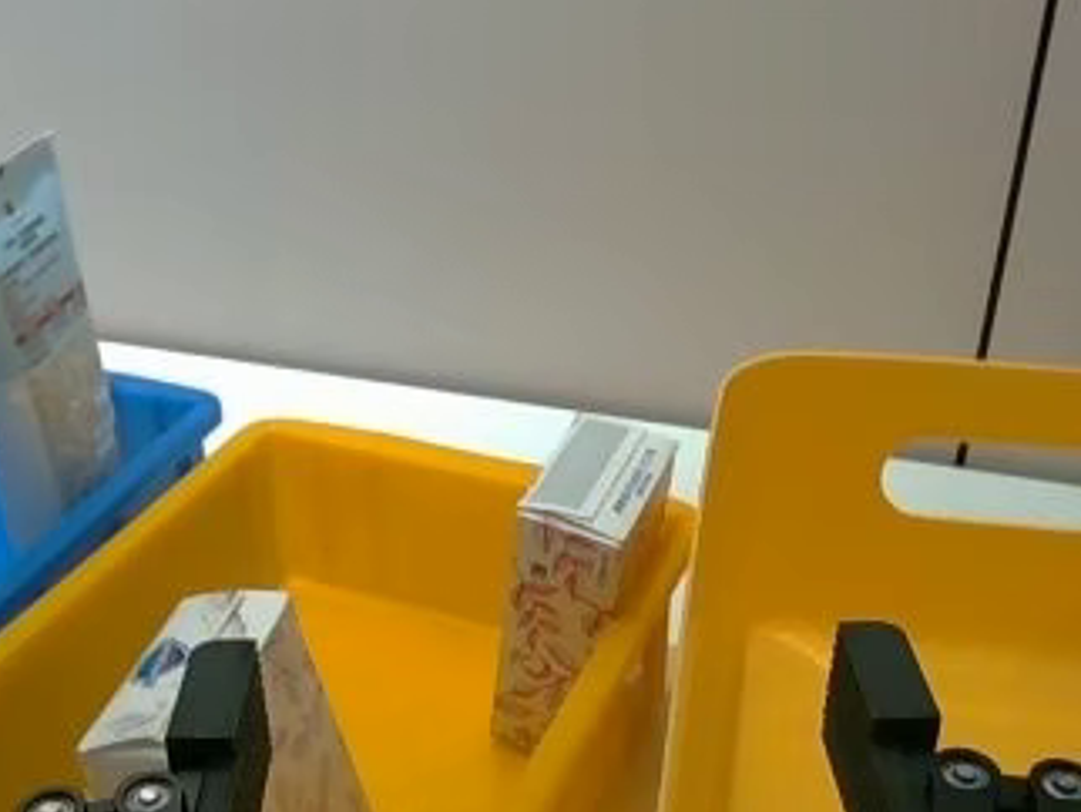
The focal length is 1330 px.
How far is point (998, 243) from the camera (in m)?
0.56
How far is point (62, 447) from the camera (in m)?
0.47
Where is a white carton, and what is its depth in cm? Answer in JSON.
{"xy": [592, 511], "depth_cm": 38.8}
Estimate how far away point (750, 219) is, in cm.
59.3
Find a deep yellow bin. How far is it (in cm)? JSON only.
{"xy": [381, 531], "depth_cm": 50.5}
